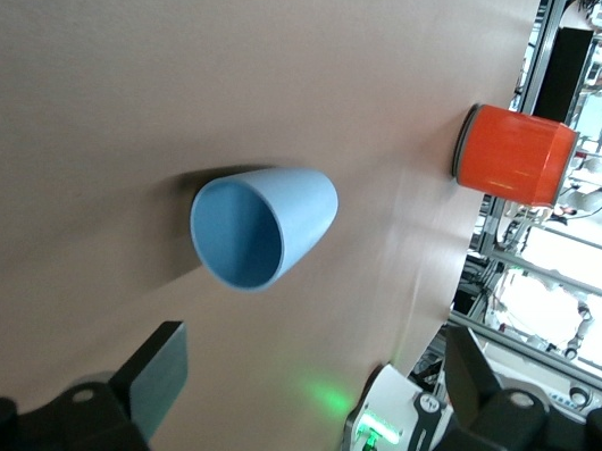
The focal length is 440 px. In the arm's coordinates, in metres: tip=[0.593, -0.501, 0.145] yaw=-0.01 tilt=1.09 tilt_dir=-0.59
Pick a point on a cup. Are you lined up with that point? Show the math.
Cup: pixel (262, 230)
Spot straight below the gripper: (79, 219)
Gap right in the image ≈ 0.108 m
Gap up in the image ≈ -0.076 m
Image right, in the arm's axes = (cos(yaw), sin(yaw)) = (cos(-0.01), sin(-0.01)) = (1.000, -0.010)
Image up, in the arm's axes = (-sin(yaw), cos(yaw)) = (0.010, 1.000)
Move = gap right · image right + gap up · image up = 0.108 · (1.000, -0.010) + (-0.076) · (0.010, 1.000) = (0.107, -0.077) m
Target = tip + move = (0.593, -0.501) + (0.107, -0.077) = (0.700, -0.578) m
Length of the move = √(0.107² + (-0.077)²) = 0.132 m
Lined up (within 0.02 m)? 0.132 ≥ 0.02, so no
